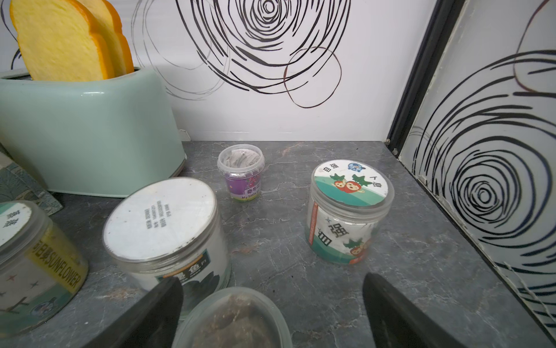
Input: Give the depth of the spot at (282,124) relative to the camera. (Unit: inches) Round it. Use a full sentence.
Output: Measured from the camera, the spot at (282,124) is 19 inches away.
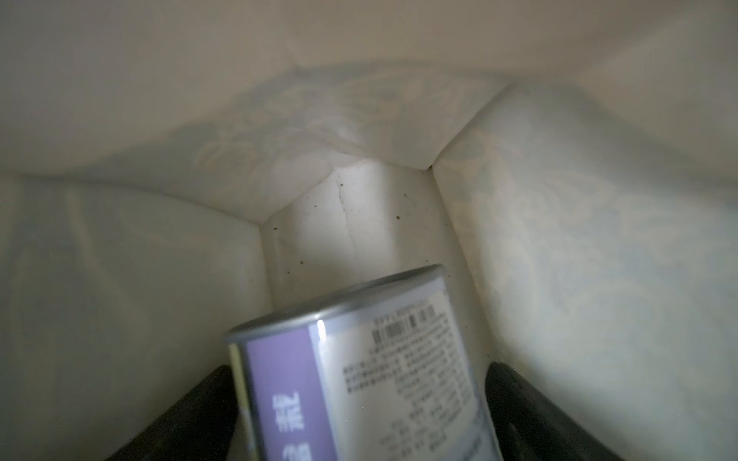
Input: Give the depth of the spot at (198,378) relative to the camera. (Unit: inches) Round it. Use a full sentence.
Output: Measured from the camera, the spot at (198,378) is 4 inches away.
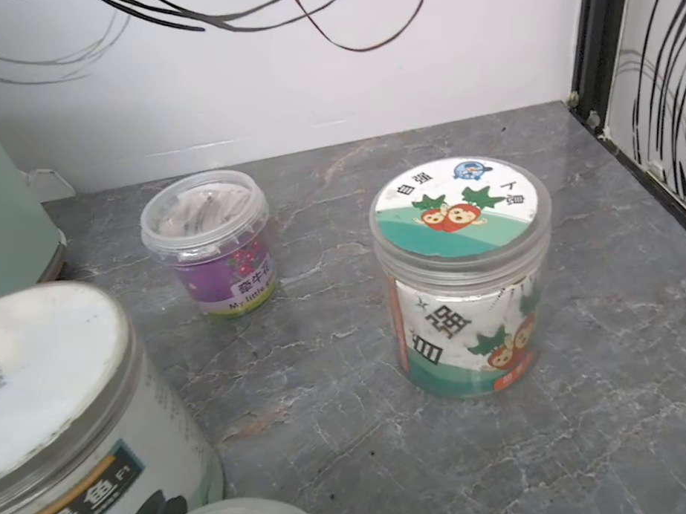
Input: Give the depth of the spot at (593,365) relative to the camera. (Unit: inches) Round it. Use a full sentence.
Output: Measured from the camera, the spot at (593,365) is 10 inches away.
